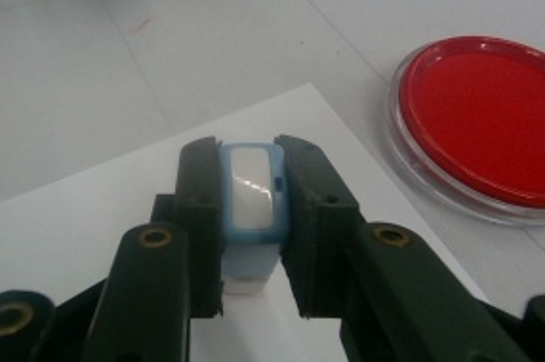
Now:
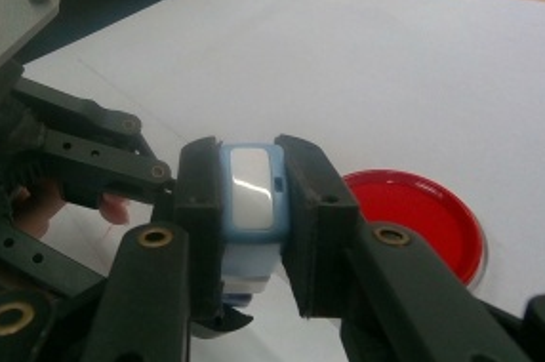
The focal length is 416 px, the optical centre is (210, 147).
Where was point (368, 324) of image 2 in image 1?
on the gripper
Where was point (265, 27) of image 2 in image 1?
out of view
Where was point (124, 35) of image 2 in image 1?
out of view
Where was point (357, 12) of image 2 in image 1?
out of view
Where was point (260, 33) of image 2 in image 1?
out of view
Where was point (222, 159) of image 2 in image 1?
on the gripper
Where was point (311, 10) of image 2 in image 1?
out of view
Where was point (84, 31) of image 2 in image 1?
out of view
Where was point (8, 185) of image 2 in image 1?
out of view
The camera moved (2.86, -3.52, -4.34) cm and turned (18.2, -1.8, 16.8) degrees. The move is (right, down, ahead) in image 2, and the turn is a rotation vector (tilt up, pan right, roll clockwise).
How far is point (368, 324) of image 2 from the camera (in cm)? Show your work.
In image 1: it moves with the camera, so can't triangulate
Estimated depth ≈ 6.7 cm
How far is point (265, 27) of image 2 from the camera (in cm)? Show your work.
In image 1: out of view, so can't triangulate
Estimated depth ≈ 40.4 cm
